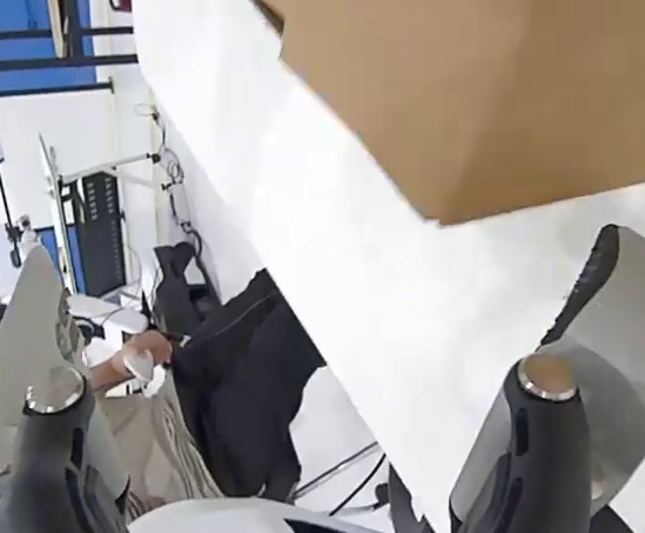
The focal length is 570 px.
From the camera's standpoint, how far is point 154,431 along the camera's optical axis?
3.964 feet

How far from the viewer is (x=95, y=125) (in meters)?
3.067

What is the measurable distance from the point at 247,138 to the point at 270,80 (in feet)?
0.182

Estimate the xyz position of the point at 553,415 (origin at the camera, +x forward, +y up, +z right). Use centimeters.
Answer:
(7.6, -1.9, 3.0)

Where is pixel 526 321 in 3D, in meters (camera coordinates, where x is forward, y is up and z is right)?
(0.175, -0.016, 0.061)

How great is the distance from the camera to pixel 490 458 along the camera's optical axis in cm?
8.0

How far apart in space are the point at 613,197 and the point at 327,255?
166 millimetres

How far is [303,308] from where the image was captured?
1.064ft

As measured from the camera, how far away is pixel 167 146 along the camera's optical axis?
2713 mm

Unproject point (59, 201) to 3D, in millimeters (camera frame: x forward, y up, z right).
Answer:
(2505, 299, -1204)

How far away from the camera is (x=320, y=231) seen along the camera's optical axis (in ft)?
0.946

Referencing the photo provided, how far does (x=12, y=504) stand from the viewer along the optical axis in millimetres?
72

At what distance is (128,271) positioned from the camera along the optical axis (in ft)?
9.820

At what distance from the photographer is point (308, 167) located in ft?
0.936

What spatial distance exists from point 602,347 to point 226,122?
33.2 cm

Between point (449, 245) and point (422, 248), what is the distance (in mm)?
18
